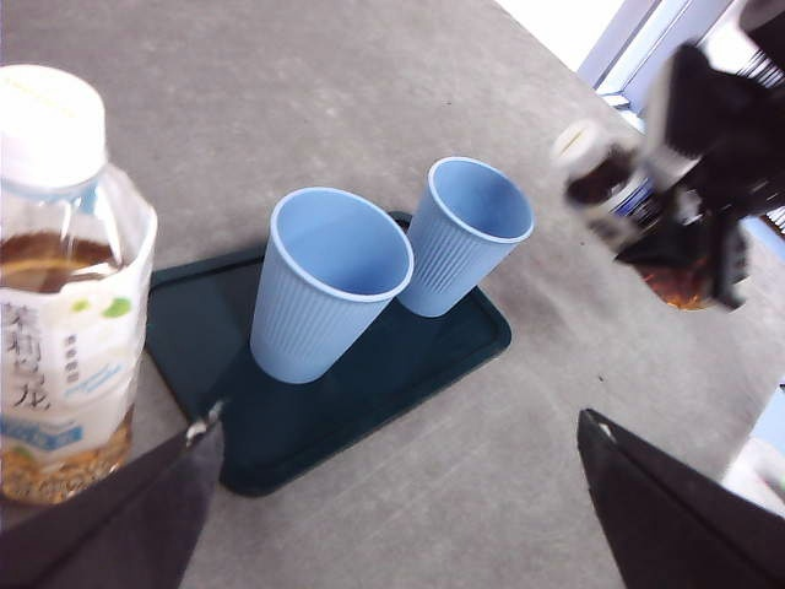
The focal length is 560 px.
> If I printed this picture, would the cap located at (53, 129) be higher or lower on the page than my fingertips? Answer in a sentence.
The cap located at (53, 129) is higher in the picture.
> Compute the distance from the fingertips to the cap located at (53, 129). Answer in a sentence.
The distance separating the cap located at (53, 129) from the fingertips is 4.6 inches.
